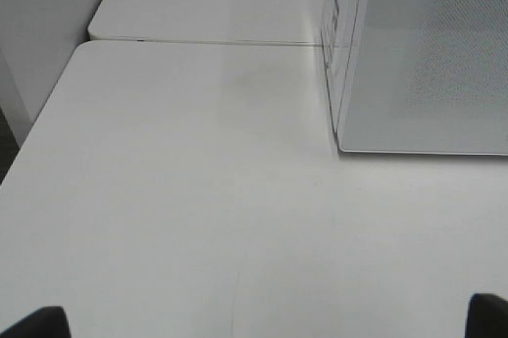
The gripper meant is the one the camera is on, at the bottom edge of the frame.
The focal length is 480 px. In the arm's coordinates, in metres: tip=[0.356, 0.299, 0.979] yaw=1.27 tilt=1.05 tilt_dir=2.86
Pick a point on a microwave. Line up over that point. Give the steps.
Microwave: pixel (462, 70)
Going straight down, the gripper lands: below the picture
Offset right in the picture ≈ 0.185 m
Offset up in the picture ≈ 0.332 m
Picture right, in the arm's axes = (cos(yaw), sin(yaw)) = (cos(1.27), sin(1.27)) = (0.296, 0.955)
Picture up, in the arm's axes = (-sin(yaw), cos(yaw)) = (-0.955, 0.296)
Move = offset right × picture right + offset up × picture up = 0.185 × (0.296, 0.955) + 0.332 × (-0.955, 0.296) = (-0.262, 0.275) m
Goal = tip + move = (0.356, 0.299) + (-0.262, 0.275) = (0.094, 0.574) m
Length of the move = √((-0.262)² + 0.275²) = 0.380 m
Lined up before moving (within 0.02 m)? 0.380 ≥ 0.02, so no
